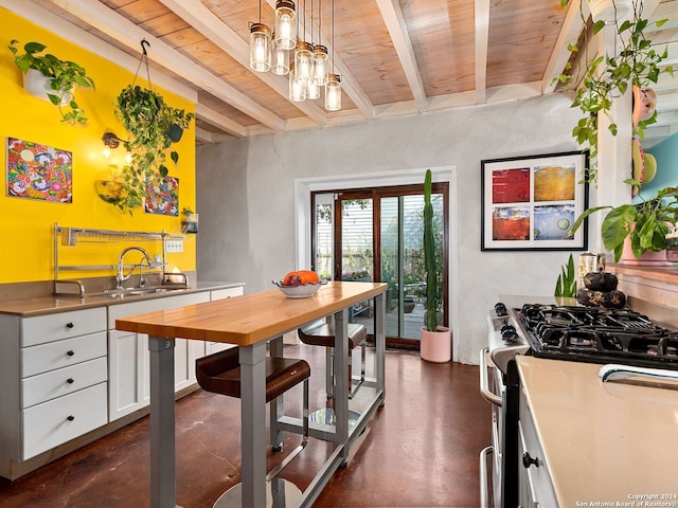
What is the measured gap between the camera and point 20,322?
5.98 feet

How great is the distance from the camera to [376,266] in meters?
4.25

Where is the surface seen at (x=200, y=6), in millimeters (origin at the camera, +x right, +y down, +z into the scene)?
(-847, -1516, 2254)

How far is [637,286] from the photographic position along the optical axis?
1719 mm

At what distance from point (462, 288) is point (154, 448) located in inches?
119

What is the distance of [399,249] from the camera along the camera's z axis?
164 inches

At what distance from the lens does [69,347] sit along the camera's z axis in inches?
79.6

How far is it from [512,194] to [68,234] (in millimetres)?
3593

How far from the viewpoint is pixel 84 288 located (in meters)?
2.43

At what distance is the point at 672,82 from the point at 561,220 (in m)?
1.21

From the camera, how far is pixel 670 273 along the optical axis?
1.29m

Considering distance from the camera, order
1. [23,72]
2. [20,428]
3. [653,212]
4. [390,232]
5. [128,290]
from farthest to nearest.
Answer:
1. [390,232]
2. [128,290]
3. [23,72]
4. [20,428]
5. [653,212]

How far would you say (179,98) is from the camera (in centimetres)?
333

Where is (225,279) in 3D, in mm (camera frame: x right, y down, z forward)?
(-1498, 341, 4836)

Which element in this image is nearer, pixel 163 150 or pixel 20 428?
pixel 20 428

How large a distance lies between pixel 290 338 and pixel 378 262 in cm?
148

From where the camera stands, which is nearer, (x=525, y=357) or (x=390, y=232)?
(x=525, y=357)

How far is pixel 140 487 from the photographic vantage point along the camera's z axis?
5.93 ft

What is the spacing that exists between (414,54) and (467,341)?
2660 mm

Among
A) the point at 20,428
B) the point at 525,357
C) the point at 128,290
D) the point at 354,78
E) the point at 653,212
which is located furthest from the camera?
the point at 354,78

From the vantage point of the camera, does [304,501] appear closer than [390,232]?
Yes

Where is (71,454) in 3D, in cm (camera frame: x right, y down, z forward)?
(-153, 115, 210)

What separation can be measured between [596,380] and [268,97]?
12.1ft
